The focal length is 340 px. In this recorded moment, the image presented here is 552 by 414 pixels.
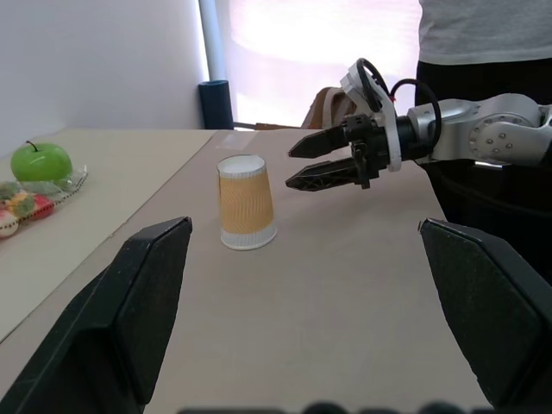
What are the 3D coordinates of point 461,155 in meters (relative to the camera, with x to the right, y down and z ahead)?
(0.190, -0.053, 0.345)

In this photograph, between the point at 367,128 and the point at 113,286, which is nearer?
the point at 113,286

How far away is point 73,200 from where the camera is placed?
19.44 inches

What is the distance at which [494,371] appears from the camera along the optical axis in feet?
0.222

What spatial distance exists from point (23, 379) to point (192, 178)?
0.498 metres

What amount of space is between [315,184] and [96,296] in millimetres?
316

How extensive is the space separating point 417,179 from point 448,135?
4.74 inches

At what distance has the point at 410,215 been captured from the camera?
1.269 feet

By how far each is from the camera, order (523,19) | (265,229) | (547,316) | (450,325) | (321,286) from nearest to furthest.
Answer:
1. (547,316)
2. (450,325)
3. (321,286)
4. (265,229)
5. (523,19)

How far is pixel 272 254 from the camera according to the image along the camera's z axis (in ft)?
1.166

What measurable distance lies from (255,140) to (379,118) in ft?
1.175

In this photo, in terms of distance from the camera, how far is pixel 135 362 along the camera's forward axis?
0.214 feet

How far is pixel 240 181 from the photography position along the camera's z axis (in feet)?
1.120

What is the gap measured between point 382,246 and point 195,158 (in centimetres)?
38.6

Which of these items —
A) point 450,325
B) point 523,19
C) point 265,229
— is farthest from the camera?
point 523,19

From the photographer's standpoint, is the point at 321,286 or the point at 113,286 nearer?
the point at 113,286

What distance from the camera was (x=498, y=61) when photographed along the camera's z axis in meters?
0.661

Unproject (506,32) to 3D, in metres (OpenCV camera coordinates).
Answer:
(0.435, -0.330, 0.633)

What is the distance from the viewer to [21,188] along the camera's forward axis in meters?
0.459

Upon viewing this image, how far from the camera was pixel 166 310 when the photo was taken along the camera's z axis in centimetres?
8.1

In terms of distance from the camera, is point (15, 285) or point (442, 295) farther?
point (15, 285)

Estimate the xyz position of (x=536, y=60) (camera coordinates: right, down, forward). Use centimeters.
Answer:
(49.9, -28.1, 64.4)

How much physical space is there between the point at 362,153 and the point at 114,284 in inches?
12.17
